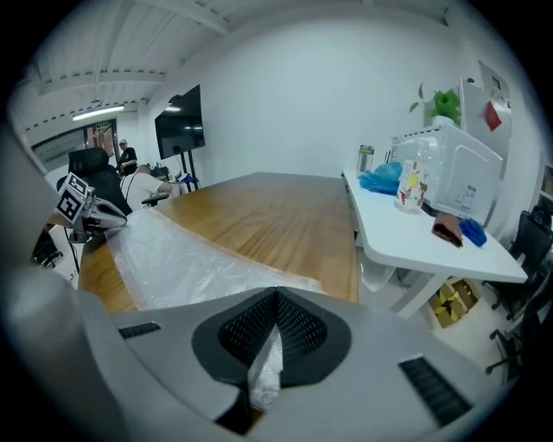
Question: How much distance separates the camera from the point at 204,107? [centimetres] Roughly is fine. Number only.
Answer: 129

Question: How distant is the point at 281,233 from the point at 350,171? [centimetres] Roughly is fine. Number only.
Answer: 95

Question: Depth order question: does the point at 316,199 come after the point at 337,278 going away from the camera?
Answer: Yep

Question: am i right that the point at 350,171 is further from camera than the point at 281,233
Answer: Yep

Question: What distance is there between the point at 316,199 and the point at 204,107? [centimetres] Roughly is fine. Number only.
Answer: 204

